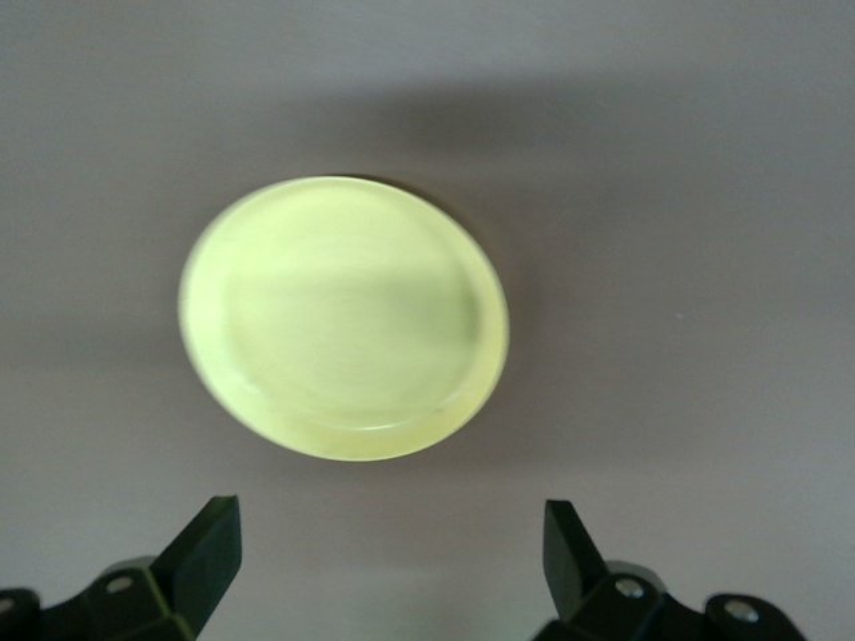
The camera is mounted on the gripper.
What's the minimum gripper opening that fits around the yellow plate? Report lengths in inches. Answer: Around 7.6 in.
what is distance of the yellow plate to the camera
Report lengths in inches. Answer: Around 12.2 in.
